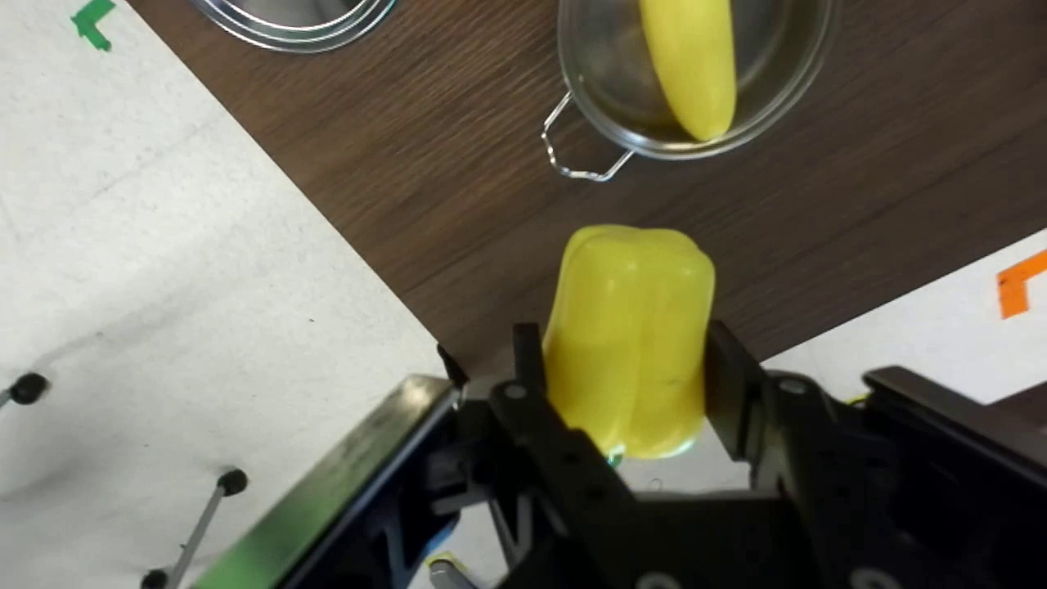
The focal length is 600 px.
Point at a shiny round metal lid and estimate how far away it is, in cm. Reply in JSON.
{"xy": [289, 25], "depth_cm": 24.4}
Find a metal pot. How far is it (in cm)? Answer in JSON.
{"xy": [783, 27], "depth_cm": 24.2}
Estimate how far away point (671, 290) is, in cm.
15.6
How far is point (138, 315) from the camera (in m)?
1.128
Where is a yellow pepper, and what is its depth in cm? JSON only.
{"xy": [623, 344], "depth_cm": 15.7}
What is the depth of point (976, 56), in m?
0.256
